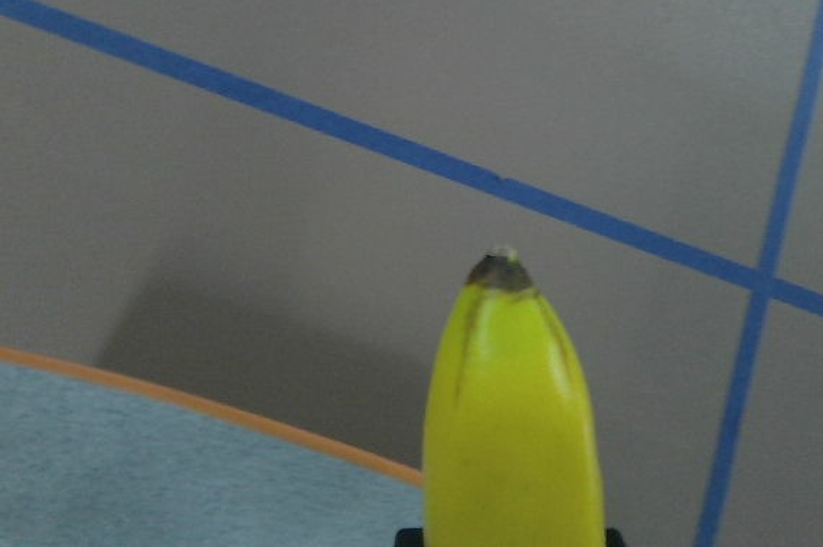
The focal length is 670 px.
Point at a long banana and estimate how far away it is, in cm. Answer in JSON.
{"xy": [510, 461], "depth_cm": 13.8}
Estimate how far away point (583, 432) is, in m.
0.14
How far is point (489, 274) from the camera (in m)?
0.16
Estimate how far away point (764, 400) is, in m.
0.31
